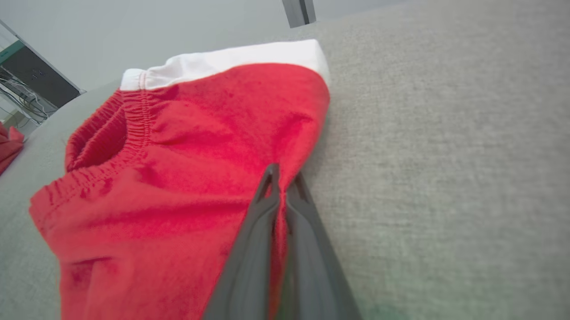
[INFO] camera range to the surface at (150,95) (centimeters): 13.6
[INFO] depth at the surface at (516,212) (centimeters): 7.3
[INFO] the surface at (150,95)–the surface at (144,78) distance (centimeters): 1.3
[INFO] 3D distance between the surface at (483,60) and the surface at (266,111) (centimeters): 12.9
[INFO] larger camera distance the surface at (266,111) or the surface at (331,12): surface at (331,12)
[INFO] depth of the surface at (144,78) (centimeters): 13.6
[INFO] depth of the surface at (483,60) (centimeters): 12.0
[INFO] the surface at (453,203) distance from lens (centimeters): 8.2
